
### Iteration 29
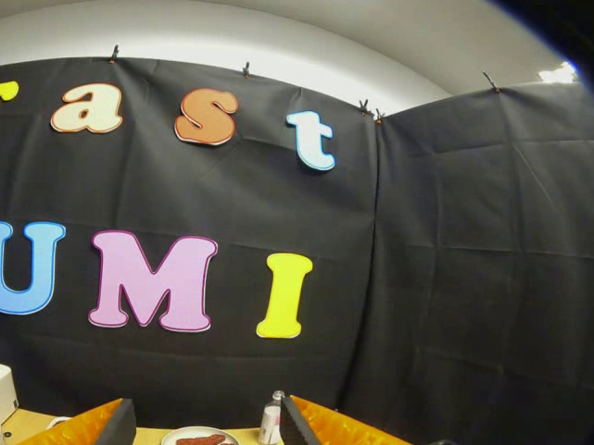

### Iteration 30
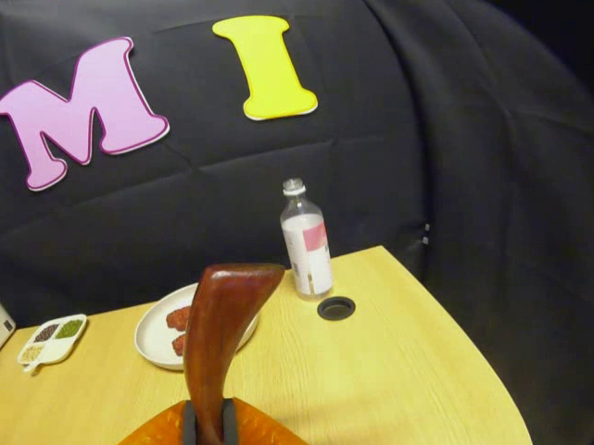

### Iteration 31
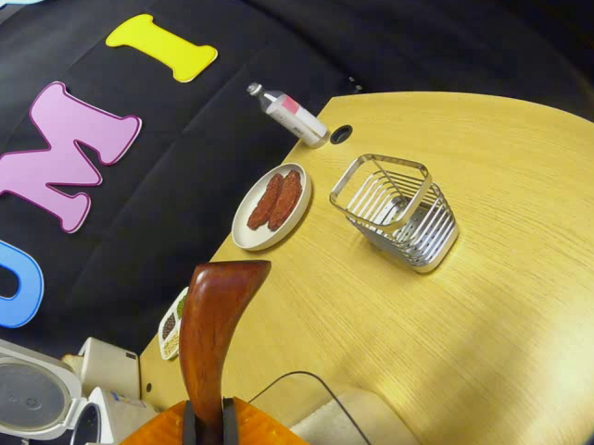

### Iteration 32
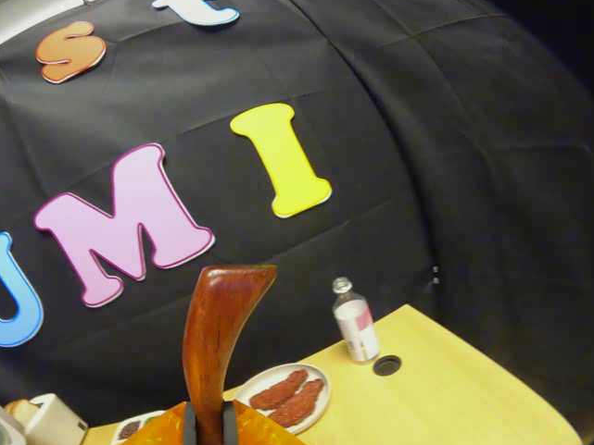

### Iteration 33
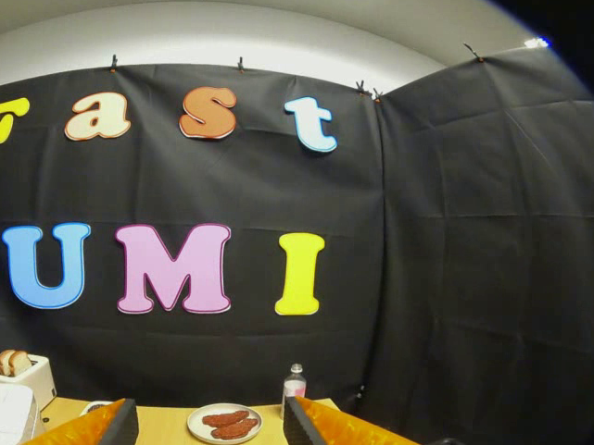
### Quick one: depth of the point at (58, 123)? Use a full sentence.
The distance from the camera to the point at (58, 123) is 0.75 m.

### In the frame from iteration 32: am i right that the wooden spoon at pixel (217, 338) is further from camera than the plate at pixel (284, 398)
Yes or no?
No

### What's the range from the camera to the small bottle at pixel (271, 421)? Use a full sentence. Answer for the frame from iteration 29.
Measured from the camera, the small bottle at pixel (271, 421) is 0.57 m away.

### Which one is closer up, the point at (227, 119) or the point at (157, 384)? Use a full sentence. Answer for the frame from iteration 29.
In the depth comparison of the point at (227, 119) and the point at (157, 384), the closer one is the point at (157, 384).

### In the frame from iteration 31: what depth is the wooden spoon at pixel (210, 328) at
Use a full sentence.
The distance from the camera to the wooden spoon at pixel (210, 328) comes out to 0.09 m.

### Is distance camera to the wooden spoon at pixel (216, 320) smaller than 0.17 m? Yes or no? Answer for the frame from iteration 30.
Yes

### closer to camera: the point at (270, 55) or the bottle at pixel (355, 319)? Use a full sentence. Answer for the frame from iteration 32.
Comparing the point at (270, 55) with the bottle at pixel (355, 319), the nearer to the camera is the bottle at pixel (355, 319).

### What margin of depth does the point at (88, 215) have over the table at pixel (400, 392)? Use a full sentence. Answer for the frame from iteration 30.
The depth gap between the table at pixel (400, 392) and the farther point at (88, 215) is 0.28 m.

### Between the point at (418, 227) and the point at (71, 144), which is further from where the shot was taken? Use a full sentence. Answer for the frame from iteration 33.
Ranking the point at (71, 144) and the point at (418, 227) by depth, the farther comes out as the point at (418, 227).

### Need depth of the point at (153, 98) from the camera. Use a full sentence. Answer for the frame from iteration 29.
In camera coordinates, the point at (153, 98) has a depth of 0.84 m.

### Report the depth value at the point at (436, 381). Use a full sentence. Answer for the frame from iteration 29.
The camera is separated from the point at (436, 381) by 0.75 m.

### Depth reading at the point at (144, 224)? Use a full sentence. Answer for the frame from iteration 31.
From where the picture was taken, the point at (144, 224) is about 0.67 m away.

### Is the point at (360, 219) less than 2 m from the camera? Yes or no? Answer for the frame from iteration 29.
Yes

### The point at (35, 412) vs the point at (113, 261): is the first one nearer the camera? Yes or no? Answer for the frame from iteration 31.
Yes

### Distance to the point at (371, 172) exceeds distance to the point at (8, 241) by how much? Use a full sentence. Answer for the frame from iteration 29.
The additional distance from the camera to the point at (371, 172), beyond the point at (8, 241), is 0.67 m.

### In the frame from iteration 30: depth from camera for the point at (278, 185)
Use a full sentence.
Looking through the camera, the point at (278, 185) is about 0.61 m away.

